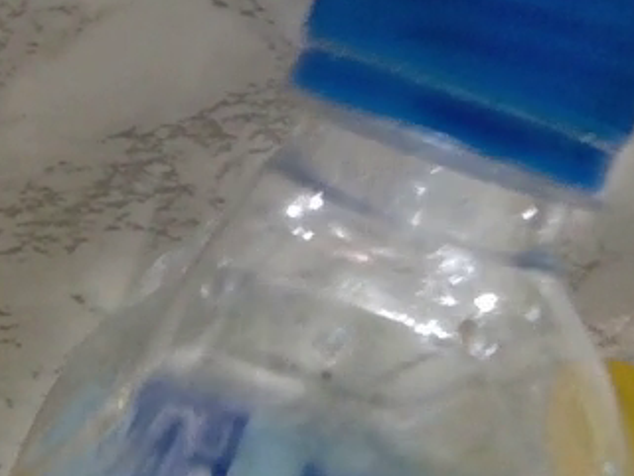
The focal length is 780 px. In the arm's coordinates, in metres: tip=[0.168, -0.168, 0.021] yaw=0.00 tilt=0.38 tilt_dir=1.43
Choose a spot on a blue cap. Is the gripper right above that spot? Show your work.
Blue cap: at (469, 28)
Going straight down, the gripper lands at: (262, 393)
Gap right in the image ~ 0.023 m
Gap up in the image ~ 0.044 m
Image right, in the arm's axes = (cos(yaw), sin(yaw)) = (cos(0.00), sin(0.00)) = (1.000, 0.000)
Image up, in the arm's axes = (-sin(yaw), cos(yaw)) = (0.000, 1.000)
Move = gap right * image right + gap up * image up = 0.023 * (1.000, 0.000) + 0.044 * (0.000, 1.000) = (0.023, 0.044) m
Goal = tip + move = (0.168, -0.168) + (0.023, 0.044) = (0.191, -0.124) m
Distance to move = sqrt(0.023**2 + 0.044**2) = 0.050 m
Lined up (within 0.02 m)? 0.050 >= 0.02, so no
